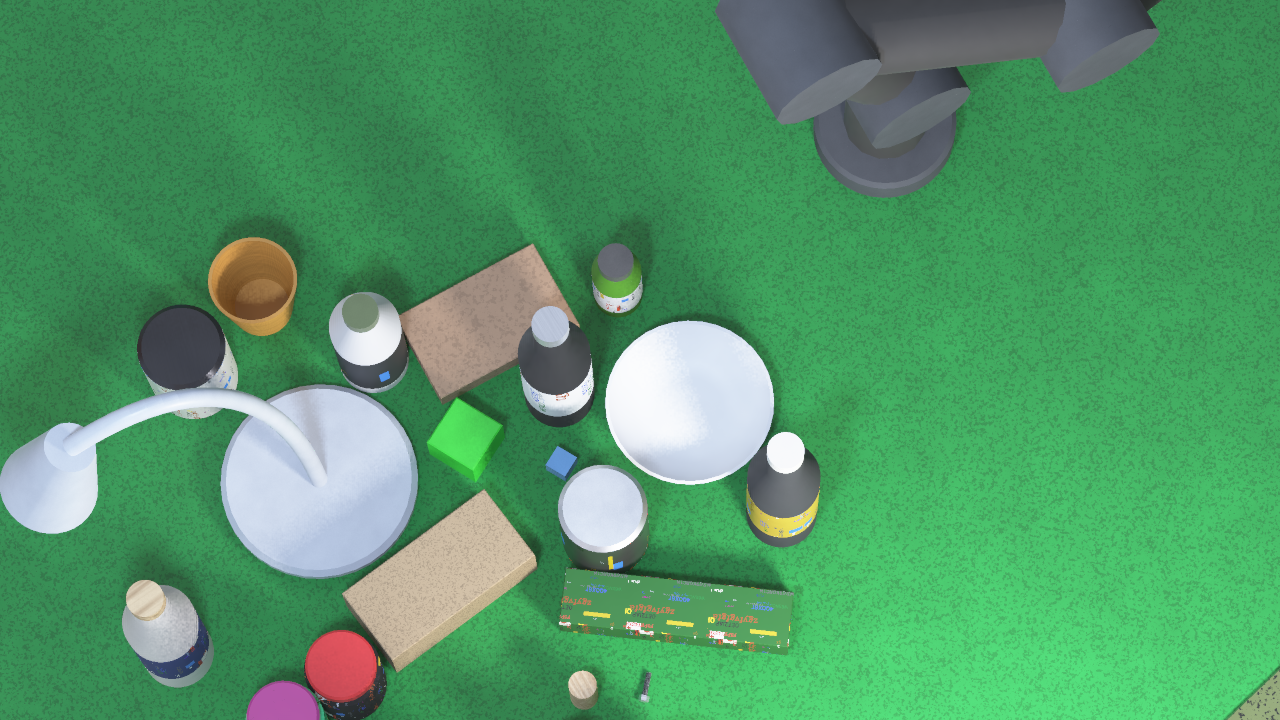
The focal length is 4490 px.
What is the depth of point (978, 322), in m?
3.844
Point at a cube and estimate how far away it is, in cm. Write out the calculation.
Location: (466, 439)
Endpoints: (439, 423), (492, 456)
Apparent size = √((492 − 439)² + (456 − 423)²) = 62 px
Actual size ≈ 5.2 cm
Depth = focal length × actual size / apparent size = 4490 × 5.2 / 62 = 376.6 cm
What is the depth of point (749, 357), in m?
3.811
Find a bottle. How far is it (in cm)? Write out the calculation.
Location: (369, 342)
Endpoints: (335, 351), (402, 333)
Apparent size = √((402 − 335)² + (351 − 333)²) = 69 px
Actual size ≈ 5.7 cm
Depth = focal length × actual size / apparent size = 4490 × 5.7 / 69 = 370.9 cm
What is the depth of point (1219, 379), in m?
3.828
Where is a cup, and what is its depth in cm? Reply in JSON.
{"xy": [254, 285], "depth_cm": 385.8}
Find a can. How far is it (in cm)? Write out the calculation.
Location: (604, 519)
Endpoints: (559, 519), (648, 519)
Apparent size = 648 − 559 = 89 px
Actual size ≈ 7.3 cm
Depth = focal length × actual size / apparent size = 4490 × 7.3 / 89 = 368.3 cm
